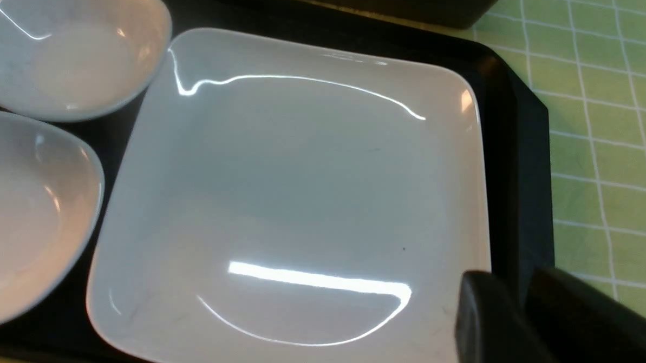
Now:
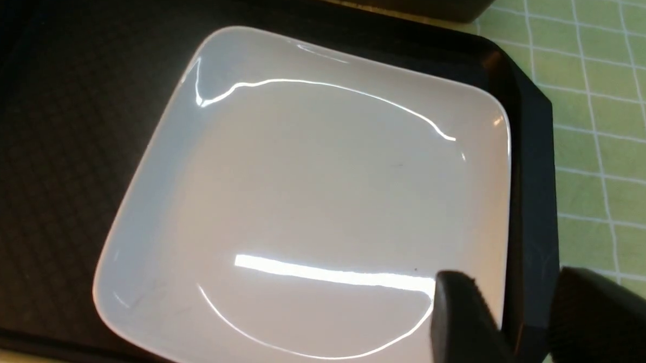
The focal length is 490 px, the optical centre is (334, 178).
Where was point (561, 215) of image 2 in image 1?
[556, 221]
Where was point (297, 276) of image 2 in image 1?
[291, 282]
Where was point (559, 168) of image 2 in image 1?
[554, 174]
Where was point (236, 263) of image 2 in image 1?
[230, 270]
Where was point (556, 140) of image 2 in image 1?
[552, 146]
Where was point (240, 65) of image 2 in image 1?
[236, 69]
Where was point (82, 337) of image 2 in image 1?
[74, 343]
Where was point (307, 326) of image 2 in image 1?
[301, 332]
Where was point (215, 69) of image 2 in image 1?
[211, 73]
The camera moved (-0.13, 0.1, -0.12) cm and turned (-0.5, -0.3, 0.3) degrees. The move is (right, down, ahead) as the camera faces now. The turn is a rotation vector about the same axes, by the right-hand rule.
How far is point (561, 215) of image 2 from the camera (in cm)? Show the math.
In image 1: (556, 221)
Lens distortion: small
Corrected for the turn = (556, 221) rotated by (0.5, 0.3, -0.3) degrees = (559, 216)
Disparity in x = 559 − 561 = -2 px, too small to triangulate
Depth by eye ≈ 36.2 cm
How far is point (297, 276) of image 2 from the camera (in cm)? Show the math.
In image 1: (291, 282)
Lens distortion: small
Corrected for the turn = (291, 282) rotated by (0.5, 0.3, -0.3) degrees = (294, 278)
Disparity in x = 294 − 297 = -3 px, too small to triangulate
Depth by eye ≈ 31.1 cm
